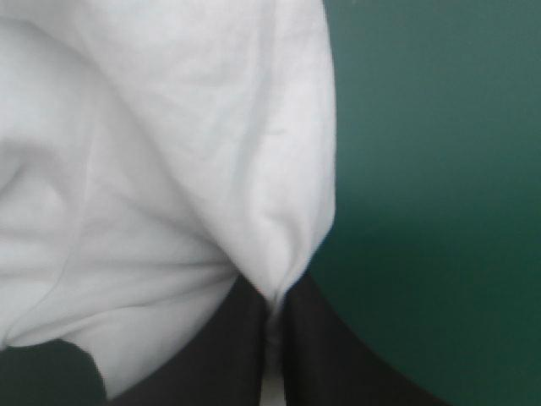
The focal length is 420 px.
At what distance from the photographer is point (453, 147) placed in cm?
10.0

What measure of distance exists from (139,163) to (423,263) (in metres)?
0.078

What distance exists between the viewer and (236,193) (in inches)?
4.03

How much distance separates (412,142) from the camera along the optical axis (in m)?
0.100

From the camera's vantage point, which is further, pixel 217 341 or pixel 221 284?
pixel 221 284

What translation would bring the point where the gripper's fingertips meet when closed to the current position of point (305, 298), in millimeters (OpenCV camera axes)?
(7, -6, -26)

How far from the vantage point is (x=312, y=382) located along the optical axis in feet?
0.218

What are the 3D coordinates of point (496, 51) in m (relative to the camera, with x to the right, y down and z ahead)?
(0.051, -0.029, 0.094)

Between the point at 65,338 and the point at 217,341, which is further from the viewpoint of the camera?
the point at 65,338

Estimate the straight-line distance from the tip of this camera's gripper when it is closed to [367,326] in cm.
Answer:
2.7

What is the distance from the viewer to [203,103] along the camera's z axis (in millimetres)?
101

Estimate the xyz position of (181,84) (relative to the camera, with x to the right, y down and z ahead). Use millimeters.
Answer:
(-21, -23, 99)

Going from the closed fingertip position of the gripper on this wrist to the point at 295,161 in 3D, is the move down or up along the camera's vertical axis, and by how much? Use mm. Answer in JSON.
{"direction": "up", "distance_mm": 37}

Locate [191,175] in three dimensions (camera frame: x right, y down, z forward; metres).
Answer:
(-0.019, -0.002, 0.102)

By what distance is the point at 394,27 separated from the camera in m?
0.092

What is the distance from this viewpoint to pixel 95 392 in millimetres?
117

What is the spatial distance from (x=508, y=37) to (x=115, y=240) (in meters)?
0.106

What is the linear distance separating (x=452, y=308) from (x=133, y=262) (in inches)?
3.41

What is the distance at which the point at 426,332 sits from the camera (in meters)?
0.116

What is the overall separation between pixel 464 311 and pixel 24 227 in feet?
0.384

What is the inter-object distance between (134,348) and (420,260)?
7.9 cm

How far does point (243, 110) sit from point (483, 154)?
0.194ft

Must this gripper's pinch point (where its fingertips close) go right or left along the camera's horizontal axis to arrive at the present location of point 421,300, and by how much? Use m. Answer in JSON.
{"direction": "right", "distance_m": 0.039}

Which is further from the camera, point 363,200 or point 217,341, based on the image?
point 363,200

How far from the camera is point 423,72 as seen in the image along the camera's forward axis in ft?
0.311
